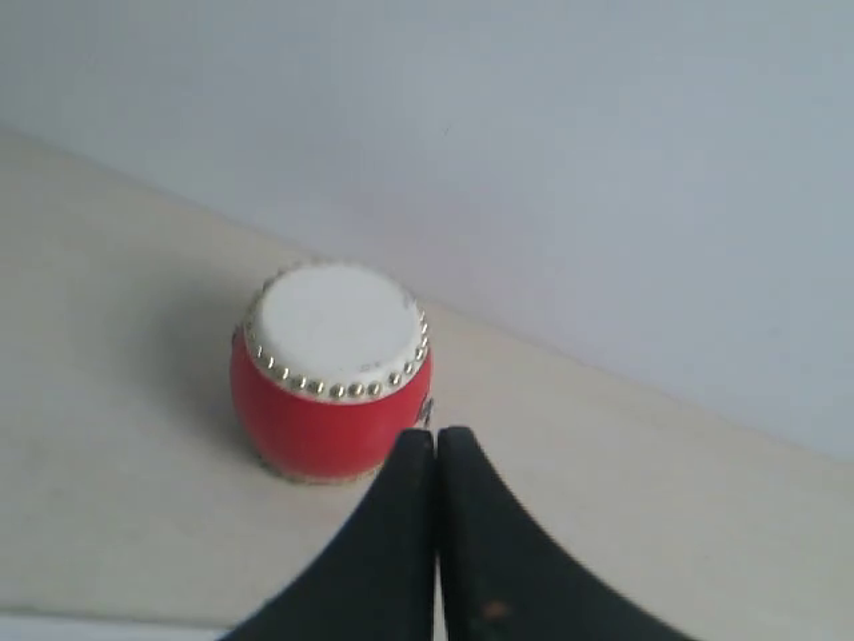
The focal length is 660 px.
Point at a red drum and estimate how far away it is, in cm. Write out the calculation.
Position in the image: (330, 343)
Edges: (331, 262), (331, 481)
Size in pixels = 481 - 262 = 219 px
Physical size ≈ 15.1 cm
Distance from the camera = focal length · physical size / size in pixels = 660 · 15.1 / 219 = 45.5 cm
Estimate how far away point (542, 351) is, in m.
0.60
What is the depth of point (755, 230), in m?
0.47
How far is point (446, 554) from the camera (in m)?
0.10
